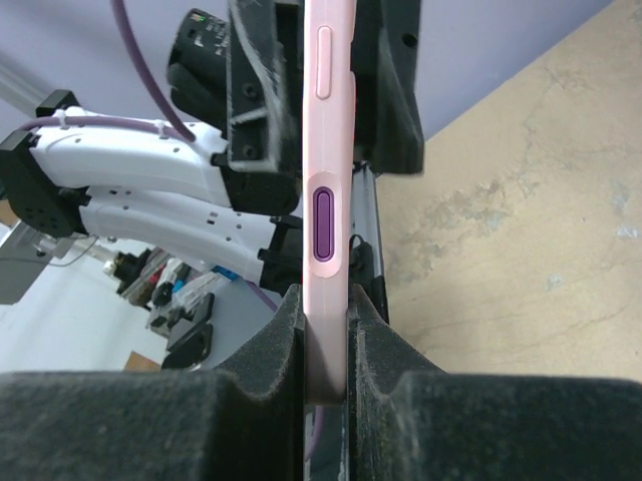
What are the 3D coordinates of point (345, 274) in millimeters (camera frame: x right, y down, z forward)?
(6, 8, 104)

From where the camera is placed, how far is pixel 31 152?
38.4 cm

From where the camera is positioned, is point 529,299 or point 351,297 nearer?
point 351,297

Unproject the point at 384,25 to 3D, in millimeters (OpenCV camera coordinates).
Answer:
(29, -97, 197)

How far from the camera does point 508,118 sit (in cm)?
54.3

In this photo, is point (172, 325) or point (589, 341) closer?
point (589, 341)

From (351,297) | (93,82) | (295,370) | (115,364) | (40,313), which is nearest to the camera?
(295,370)

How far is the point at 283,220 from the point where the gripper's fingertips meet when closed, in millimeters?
328

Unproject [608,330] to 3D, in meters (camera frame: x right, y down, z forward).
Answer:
(0.214, 0.067, 0.315)

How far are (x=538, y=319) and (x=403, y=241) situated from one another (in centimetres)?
22.5

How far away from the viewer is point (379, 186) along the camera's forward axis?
0.68 metres

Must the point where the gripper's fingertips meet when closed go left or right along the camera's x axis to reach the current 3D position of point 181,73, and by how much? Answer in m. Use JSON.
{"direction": "left", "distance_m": 0.094}

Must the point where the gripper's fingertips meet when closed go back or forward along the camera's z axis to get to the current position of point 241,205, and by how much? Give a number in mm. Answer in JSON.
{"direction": "forward", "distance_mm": 224}

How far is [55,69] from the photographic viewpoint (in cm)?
65.9

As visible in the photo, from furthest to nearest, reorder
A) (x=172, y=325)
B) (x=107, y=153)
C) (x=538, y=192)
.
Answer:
(x=172, y=325)
(x=538, y=192)
(x=107, y=153)

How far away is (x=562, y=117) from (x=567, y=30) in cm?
17.5

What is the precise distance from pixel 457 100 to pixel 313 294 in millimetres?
614

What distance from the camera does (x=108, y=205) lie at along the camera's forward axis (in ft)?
1.46

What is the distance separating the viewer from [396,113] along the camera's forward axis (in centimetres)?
16.8

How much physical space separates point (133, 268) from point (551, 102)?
156.5 cm

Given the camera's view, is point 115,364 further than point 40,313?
Yes

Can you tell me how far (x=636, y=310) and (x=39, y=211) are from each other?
528 mm

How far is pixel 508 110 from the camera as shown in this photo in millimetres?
553

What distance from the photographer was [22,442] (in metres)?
0.03

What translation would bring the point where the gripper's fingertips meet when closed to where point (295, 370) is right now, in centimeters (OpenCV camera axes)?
(-0.7, 0.5, -7.3)

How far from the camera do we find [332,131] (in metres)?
0.10

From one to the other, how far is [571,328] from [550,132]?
0.24 metres
